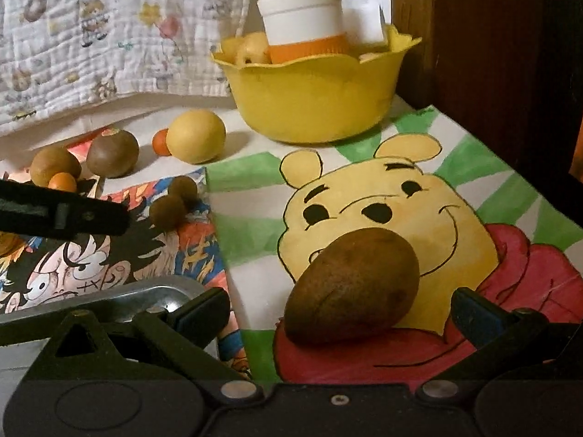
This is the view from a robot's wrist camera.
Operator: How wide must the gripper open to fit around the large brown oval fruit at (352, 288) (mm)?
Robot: Close to 65 mm.
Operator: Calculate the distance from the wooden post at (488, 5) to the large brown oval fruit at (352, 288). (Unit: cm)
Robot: Around 38.4 cm, point to point.
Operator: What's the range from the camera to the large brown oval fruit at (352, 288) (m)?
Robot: 0.152 m, roughly.
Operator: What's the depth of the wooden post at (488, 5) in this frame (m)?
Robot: About 0.341 m from the camera.
